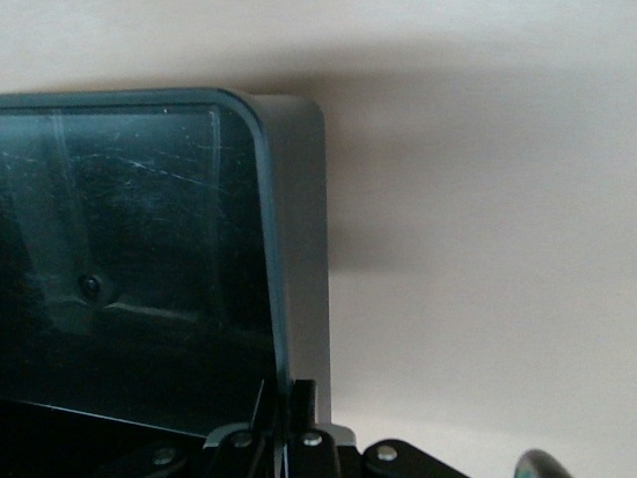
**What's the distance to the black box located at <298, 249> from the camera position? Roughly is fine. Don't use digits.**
Six inches

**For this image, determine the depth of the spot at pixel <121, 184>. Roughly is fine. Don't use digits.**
Eleven inches

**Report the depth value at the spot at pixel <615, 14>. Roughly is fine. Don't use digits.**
Nine inches

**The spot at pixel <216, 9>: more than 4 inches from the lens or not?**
Yes

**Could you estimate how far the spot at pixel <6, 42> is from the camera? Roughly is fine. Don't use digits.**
Eleven inches

